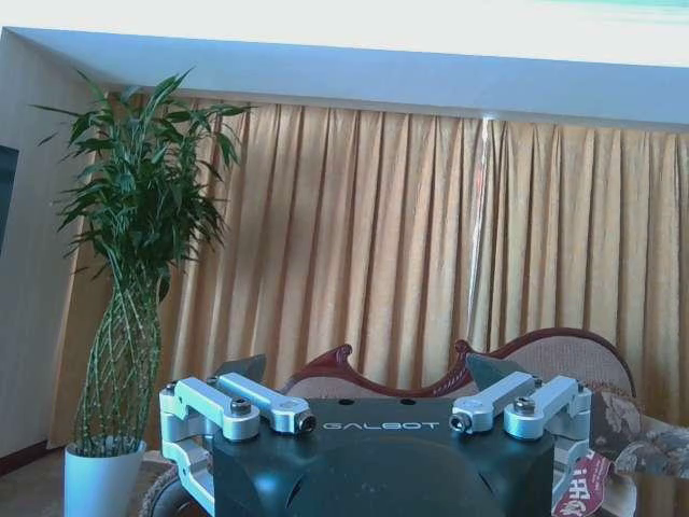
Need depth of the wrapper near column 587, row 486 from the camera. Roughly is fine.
About 0.6 m from the camera.
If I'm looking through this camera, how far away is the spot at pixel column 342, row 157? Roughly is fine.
I'd say 2.7 m.
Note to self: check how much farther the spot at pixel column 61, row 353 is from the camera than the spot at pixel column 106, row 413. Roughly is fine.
0.7 m farther.
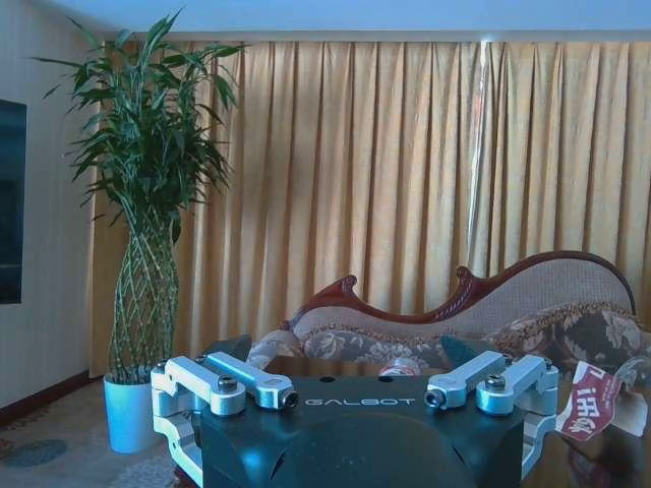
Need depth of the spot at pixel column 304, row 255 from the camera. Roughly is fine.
About 2.6 m from the camera.
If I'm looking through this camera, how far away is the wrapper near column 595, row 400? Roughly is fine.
I'd say 0.6 m.
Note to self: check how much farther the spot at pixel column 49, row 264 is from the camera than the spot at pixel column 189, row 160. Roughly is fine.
0.5 m farther.
